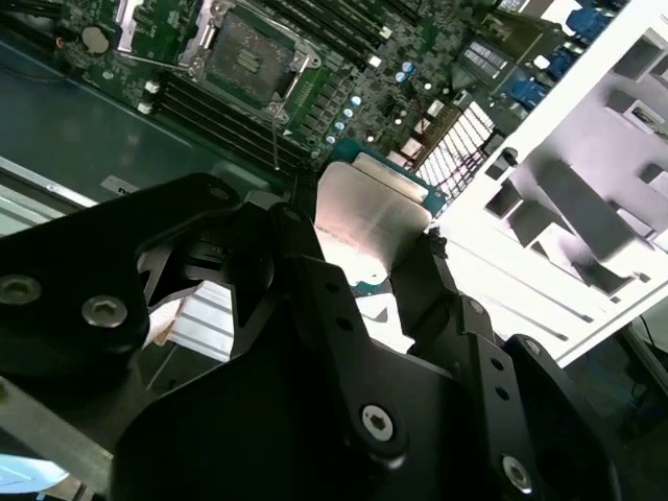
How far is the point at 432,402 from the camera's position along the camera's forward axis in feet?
0.26

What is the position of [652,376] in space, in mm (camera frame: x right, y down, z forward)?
(893, 356, 1139)

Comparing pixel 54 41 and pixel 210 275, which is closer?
pixel 210 275

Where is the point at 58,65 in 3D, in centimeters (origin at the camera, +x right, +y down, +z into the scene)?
(-23.0, -15.4, 34.5)

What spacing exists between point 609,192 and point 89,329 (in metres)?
0.48

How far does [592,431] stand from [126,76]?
1.300 ft

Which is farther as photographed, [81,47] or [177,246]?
[81,47]

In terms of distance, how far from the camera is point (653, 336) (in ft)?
4.96

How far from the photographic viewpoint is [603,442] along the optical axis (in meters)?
0.08

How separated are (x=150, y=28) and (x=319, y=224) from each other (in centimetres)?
28.6

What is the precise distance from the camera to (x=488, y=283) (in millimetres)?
494

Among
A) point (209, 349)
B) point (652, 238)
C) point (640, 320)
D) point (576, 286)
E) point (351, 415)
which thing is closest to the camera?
point (351, 415)

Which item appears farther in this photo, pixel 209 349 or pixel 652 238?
pixel 209 349

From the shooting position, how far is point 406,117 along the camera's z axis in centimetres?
35.9

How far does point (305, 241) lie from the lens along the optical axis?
10.4 centimetres

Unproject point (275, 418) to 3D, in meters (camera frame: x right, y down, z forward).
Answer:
(-0.009, 0.027, 0.065)

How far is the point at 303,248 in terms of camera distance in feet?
0.33

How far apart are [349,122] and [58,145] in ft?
0.74

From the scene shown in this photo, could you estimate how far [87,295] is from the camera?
6.5cm

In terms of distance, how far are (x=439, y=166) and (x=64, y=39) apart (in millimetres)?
316

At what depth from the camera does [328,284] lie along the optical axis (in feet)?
0.29

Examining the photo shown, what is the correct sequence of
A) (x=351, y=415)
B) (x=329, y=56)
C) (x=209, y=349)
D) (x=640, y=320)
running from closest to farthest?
1. (x=351, y=415)
2. (x=329, y=56)
3. (x=209, y=349)
4. (x=640, y=320)

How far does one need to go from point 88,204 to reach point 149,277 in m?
0.20
